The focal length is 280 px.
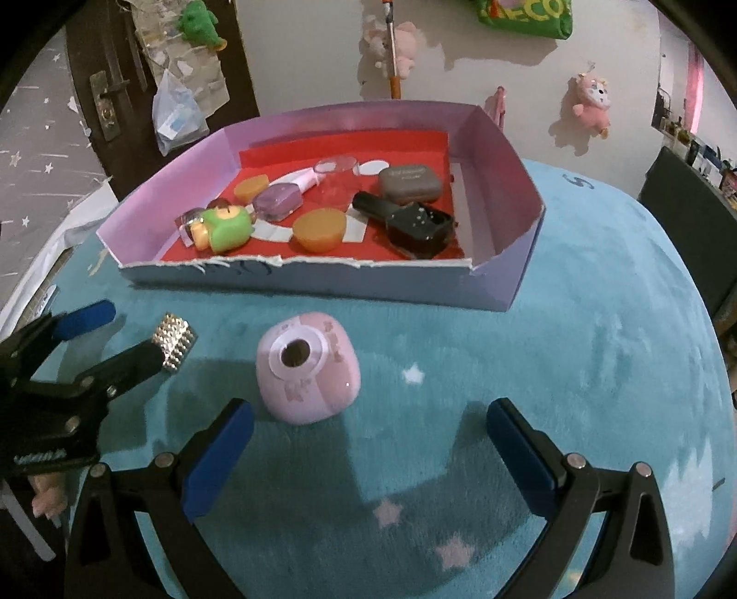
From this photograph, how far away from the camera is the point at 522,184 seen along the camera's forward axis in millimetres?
116

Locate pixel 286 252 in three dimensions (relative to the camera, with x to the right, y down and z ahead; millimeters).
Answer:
(-59, -48, 193)

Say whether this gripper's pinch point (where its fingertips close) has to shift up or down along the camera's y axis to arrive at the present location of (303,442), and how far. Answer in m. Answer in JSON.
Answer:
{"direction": "down", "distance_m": 0.019}

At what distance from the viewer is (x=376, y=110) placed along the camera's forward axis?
241 mm

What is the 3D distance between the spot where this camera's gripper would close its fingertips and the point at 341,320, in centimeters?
4.7

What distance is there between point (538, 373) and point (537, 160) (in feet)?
3.90

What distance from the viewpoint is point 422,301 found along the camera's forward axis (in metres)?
0.15

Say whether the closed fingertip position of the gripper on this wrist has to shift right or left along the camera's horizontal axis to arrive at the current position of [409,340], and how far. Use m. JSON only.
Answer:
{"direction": "right", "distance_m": 0.019}

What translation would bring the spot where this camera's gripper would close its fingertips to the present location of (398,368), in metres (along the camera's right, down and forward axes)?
(0.013, -0.013, 0.004)

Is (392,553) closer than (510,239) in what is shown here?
Yes

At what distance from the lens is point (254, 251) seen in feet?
0.65

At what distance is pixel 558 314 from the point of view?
0.14 m

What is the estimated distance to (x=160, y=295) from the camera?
0.19 meters

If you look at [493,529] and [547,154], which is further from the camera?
[547,154]

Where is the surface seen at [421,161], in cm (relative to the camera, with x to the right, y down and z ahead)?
(5.3, -16.2, 25.4)

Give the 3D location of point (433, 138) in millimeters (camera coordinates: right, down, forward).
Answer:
(69, -193, 250)

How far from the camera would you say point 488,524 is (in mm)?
85

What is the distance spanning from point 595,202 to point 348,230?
0.889 feet

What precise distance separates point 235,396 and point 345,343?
6.8 cm

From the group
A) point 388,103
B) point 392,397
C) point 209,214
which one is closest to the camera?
point 392,397

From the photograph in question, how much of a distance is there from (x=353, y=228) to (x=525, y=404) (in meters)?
0.16

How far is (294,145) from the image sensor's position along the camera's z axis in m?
0.28

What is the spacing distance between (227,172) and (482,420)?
38.0cm

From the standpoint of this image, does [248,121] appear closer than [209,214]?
No

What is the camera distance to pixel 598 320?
0.13 m

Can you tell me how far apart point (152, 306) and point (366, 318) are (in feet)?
0.58

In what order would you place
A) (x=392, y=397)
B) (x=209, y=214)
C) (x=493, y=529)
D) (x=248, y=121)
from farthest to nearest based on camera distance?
(x=248, y=121)
(x=209, y=214)
(x=392, y=397)
(x=493, y=529)
